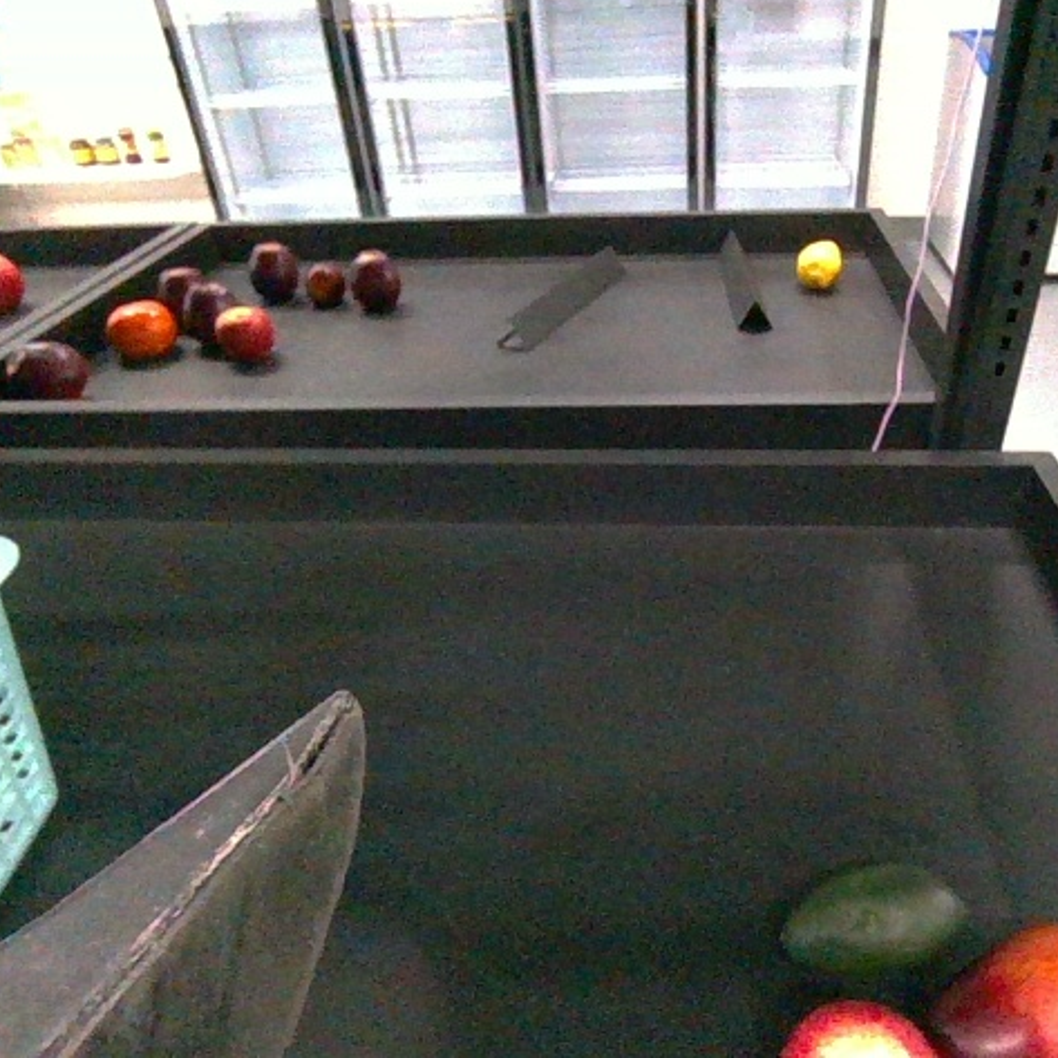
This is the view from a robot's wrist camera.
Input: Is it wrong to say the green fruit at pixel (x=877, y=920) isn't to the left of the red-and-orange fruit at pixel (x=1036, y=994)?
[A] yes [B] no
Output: [A] yes
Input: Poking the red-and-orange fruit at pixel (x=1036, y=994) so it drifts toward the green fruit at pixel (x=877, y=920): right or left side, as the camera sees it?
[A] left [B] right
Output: [B] right
